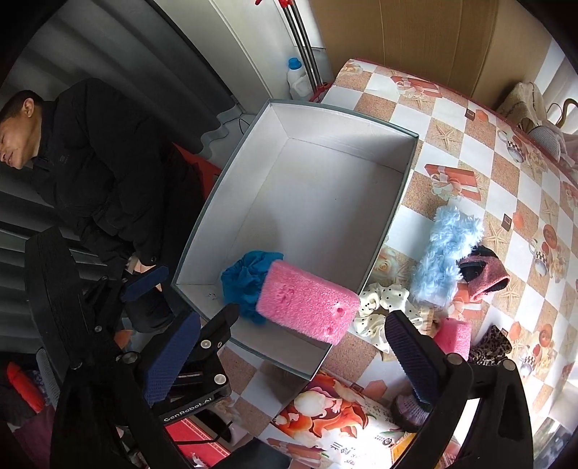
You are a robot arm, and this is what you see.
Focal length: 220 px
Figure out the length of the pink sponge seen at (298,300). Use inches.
It measures roughly 3.0 in.
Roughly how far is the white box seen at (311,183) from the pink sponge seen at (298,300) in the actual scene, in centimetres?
Approximately 20.4 cm.
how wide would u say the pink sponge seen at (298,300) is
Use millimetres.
Just about 46 mm.
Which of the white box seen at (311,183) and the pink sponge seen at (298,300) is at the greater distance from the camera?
The white box lies farther out.
